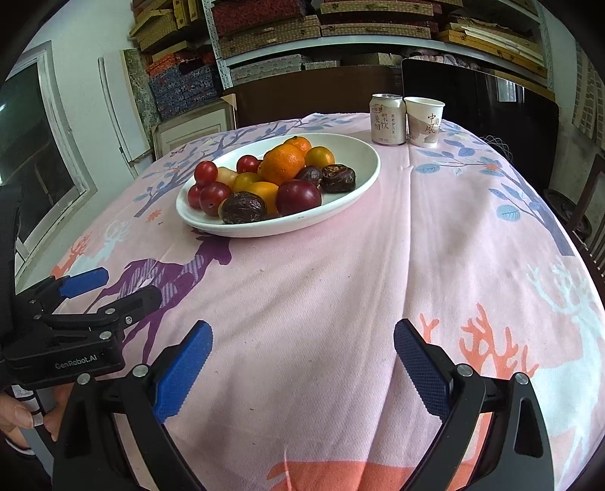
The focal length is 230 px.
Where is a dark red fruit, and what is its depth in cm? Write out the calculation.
Location: (297, 195)
Endpoints: (276, 201), (318, 189)
Span in pixels = √((318 - 276)² + (201 - 189)²) = 44 px
Actual span ≈ 3.8 cm
Depth = focal length · actual span / span in pixels = 230 · 3.8 / 44 = 19.9 cm
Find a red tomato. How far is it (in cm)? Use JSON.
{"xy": [207, 173], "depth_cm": 23.6}
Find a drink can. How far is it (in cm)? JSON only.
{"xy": [387, 108], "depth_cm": 30.7}
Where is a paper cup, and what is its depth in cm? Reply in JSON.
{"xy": [425, 113], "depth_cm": 28.4}
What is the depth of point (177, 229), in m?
0.267
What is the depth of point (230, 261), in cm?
21.0
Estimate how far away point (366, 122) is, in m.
0.459
